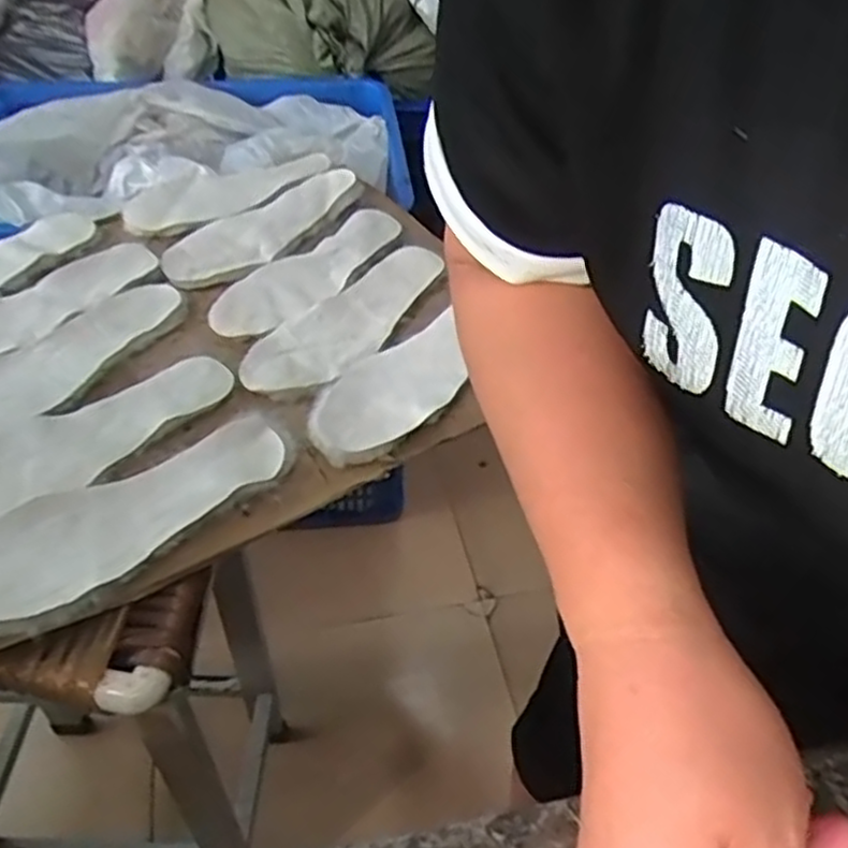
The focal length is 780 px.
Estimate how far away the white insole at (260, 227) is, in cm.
87.8
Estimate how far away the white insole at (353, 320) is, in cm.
75.9
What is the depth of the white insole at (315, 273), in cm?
81.8
